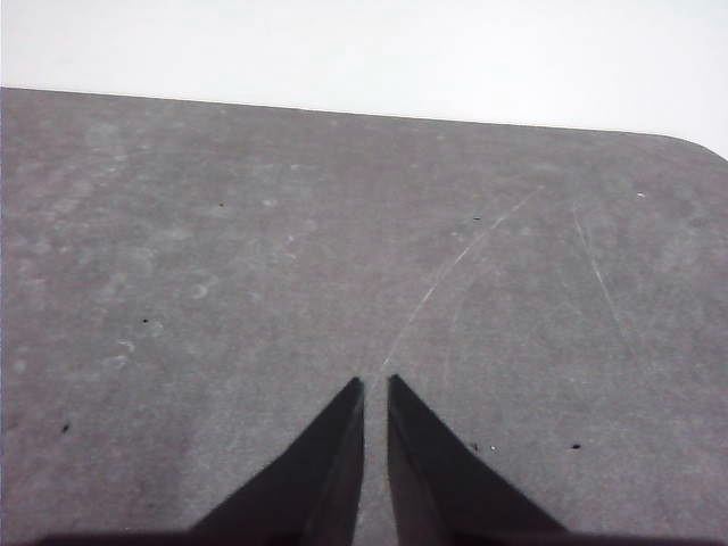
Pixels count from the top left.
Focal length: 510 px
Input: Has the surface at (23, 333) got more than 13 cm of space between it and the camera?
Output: yes
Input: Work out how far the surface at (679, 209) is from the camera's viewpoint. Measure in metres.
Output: ~0.533 m
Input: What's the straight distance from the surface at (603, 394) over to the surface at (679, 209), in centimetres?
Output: ~32.6 cm
